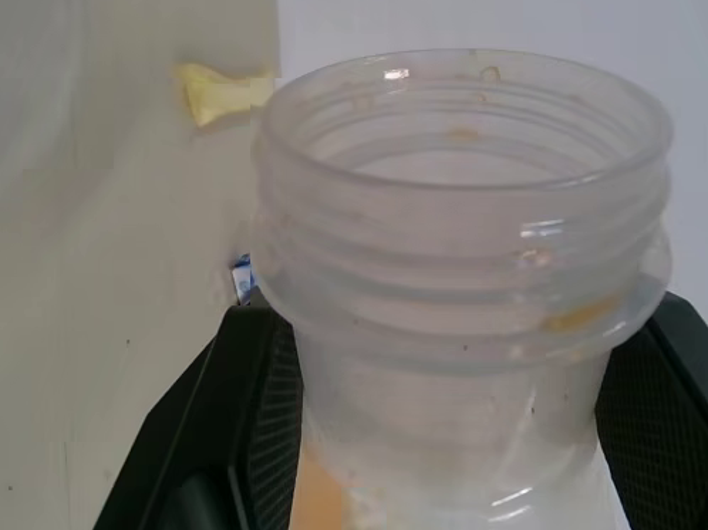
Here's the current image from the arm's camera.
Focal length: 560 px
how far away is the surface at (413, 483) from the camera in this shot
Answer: 87 millimeters
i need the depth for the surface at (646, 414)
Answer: 69 millimeters
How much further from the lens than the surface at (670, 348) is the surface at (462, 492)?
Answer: 21 millimeters
